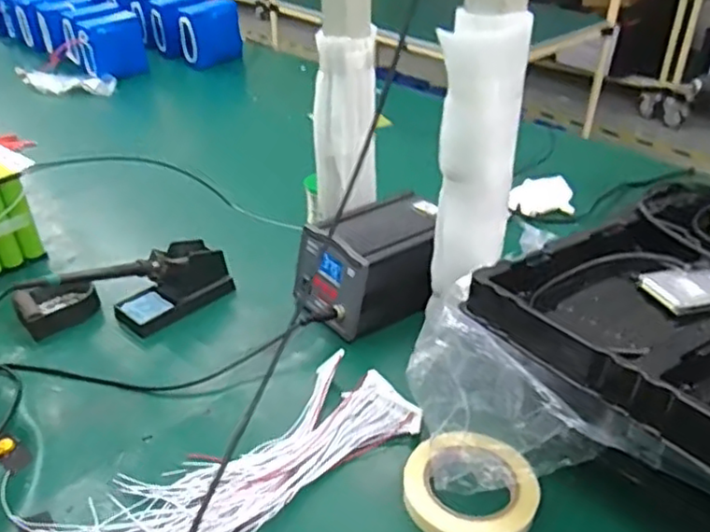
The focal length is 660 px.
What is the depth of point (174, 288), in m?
0.85
